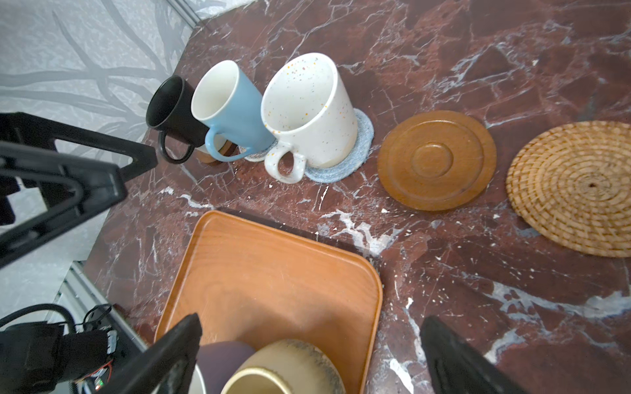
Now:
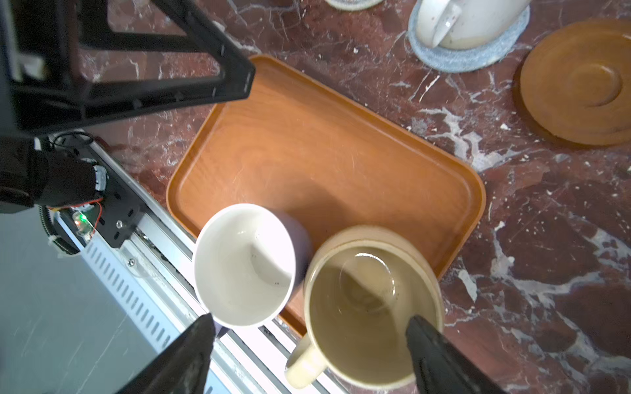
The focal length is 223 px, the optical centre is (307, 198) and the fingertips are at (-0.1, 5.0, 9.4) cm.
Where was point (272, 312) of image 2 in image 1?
out of view
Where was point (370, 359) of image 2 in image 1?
out of view
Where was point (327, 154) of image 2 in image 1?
[263, 273]
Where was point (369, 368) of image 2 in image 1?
out of view
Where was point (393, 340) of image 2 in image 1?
out of view
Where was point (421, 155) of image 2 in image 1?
[328, 254]
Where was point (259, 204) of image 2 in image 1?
[219, 336]
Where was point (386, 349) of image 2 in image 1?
out of view
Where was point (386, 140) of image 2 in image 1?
[302, 248]
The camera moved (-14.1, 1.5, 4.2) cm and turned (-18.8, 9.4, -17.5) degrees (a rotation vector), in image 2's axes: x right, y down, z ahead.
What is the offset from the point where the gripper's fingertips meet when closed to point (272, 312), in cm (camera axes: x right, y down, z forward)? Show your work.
Match in image 1: out of view, so can't triangulate
Estimated depth ≈ 15.9 cm
Right of the camera ≈ -2.5 cm
Down from the camera ≈ 7.6 cm
From the fingertips = (right, down, depth) - fingertips = (-2.5, 7.6, 15.9) - (-0.1, 5.0, 9.4) = (-2.4, 2.6, 6.5) cm
Between the fingers? no
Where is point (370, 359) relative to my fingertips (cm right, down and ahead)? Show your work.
Match in image 1: out of view, so can't triangulate
Estimated depth ≈ 15.2 cm
Right of the camera ≈ 4.3 cm
Down from the camera ≈ 10.3 cm
From the fingertips = (right, down, depth) - fingertips = (4.3, 10.3, 15.2) - (-0.1, 5.0, 9.4) = (4.4, 5.3, 5.8) cm
Between the fingers? no
